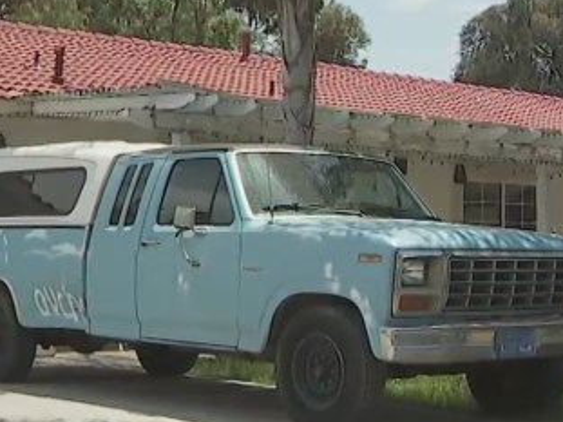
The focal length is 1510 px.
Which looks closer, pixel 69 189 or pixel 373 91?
pixel 69 189

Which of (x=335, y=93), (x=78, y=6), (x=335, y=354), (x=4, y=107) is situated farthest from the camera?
(x=78, y=6)

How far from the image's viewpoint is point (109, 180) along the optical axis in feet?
40.3

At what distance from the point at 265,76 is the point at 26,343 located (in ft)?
33.7

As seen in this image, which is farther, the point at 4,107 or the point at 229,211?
the point at 4,107

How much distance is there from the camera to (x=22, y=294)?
1275cm

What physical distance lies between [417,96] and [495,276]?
14.3 m

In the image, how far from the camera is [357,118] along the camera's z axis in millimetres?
16305

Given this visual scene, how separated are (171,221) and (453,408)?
2.81 m

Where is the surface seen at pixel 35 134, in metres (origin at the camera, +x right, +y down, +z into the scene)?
(-2.87, -0.89, 17.42)

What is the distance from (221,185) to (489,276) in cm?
213

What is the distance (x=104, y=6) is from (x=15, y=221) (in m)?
25.5

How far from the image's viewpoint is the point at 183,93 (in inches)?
575

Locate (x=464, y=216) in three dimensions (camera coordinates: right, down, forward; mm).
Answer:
(2710, 81, 22699)

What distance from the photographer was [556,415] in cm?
1181

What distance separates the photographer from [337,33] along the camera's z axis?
1780 inches

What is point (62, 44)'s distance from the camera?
824 inches

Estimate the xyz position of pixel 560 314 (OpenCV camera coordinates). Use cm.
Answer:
(201, 75, 1110)

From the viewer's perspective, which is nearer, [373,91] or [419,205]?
[419,205]

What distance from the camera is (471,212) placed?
2288 centimetres

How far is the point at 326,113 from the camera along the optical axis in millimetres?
15866

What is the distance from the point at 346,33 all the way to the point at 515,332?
35567 millimetres

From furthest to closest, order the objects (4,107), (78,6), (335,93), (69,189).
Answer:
(78,6) > (335,93) > (4,107) > (69,189)
